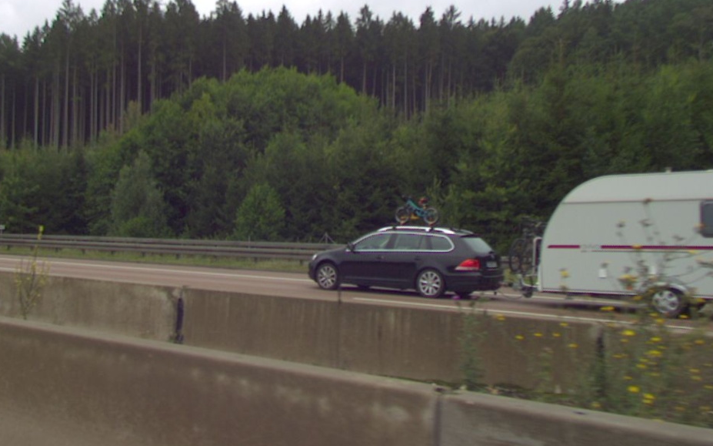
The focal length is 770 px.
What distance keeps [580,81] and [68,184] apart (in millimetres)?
45449

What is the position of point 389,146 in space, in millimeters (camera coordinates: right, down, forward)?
(1761, -4192, 43893)

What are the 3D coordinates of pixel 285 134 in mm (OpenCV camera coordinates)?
(-5288, -6304, 56155)

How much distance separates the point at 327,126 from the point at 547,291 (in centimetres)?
4887

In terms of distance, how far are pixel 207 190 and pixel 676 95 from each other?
2731 centimetres

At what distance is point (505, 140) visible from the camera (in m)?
38.0

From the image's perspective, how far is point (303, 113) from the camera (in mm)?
62711

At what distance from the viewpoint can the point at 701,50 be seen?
49386 mm

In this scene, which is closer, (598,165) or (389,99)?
(598,165)

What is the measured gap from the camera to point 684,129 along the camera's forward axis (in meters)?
42.7

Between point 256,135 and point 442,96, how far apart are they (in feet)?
70.0

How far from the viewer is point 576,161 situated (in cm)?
3758

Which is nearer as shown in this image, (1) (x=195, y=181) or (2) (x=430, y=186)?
(2) (x=430, y=186)

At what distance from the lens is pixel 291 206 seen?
44.2 meters

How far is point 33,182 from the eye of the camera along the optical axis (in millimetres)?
64244

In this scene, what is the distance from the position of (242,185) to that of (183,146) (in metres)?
12.8

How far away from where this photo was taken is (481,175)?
120 ft

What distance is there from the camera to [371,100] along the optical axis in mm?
65420

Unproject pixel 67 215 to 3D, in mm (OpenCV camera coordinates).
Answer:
(-25309, -597, 64476)

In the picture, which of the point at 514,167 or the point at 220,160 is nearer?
the point at 514,167

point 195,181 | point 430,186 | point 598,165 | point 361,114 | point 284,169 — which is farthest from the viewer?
point 361,114

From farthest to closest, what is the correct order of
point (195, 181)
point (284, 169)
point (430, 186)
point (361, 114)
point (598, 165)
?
point (361, 114) → point (195, 181) → point (284, 169) → point (430, 186) → point (598, 165)

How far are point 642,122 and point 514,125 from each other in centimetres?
850
